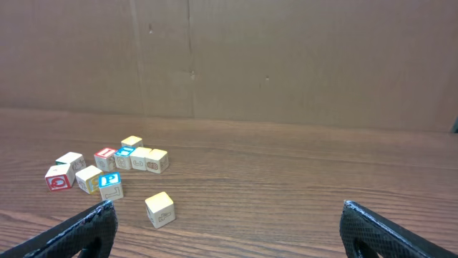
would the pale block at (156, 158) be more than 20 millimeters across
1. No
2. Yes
2.
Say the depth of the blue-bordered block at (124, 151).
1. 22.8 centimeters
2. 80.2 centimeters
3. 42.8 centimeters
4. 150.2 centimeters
3.
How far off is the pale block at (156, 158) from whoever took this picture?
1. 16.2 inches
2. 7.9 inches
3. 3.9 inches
1.
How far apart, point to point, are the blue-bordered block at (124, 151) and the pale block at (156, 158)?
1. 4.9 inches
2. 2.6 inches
2.
